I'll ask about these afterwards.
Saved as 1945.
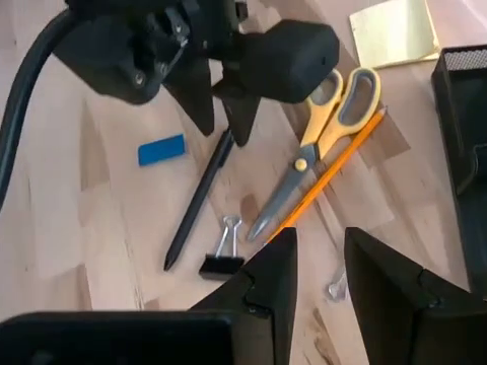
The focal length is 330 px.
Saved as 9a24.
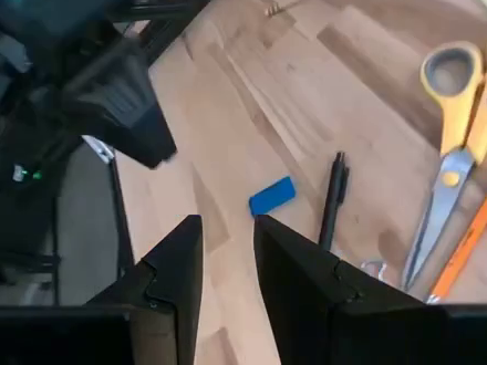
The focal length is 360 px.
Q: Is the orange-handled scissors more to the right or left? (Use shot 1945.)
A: right
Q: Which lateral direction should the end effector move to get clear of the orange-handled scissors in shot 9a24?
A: left
